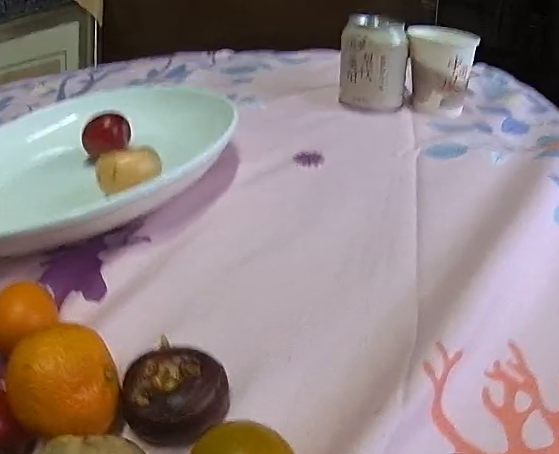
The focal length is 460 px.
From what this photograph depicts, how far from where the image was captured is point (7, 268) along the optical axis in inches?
9.80

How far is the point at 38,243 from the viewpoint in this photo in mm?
231

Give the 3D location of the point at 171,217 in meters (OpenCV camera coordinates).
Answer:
(-0.066, -0.008, 0.283)

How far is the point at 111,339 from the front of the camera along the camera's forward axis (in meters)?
0.199

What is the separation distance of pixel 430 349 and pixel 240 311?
0.090m

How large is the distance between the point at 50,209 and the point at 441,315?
254 mm

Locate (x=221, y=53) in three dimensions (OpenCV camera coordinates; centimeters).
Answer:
(-7.9, -24.8, 61.7)

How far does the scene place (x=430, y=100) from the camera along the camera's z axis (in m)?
0.436

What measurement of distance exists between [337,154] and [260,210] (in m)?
0.101

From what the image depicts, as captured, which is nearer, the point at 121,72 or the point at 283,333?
the point at 283,333

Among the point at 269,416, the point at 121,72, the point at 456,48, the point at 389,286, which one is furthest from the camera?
the point at 121,72

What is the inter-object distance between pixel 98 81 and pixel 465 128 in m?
0.457

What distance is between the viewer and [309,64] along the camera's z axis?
0.570m

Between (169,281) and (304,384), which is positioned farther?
(169,281)

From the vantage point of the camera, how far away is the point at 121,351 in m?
0.194

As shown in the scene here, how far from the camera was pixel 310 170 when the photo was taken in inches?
13.11

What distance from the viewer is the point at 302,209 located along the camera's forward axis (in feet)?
0.948

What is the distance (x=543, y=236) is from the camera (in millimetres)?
250

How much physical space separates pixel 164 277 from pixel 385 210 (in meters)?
0.142

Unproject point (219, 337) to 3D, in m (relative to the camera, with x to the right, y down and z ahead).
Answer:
(-0.027, 0.049, 0.200)

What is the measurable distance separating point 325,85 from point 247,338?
379mm

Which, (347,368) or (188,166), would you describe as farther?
(188,166)

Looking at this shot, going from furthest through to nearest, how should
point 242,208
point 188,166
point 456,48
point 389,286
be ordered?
point 456,48 → point 242,208 → point 188,166 → point 389,286
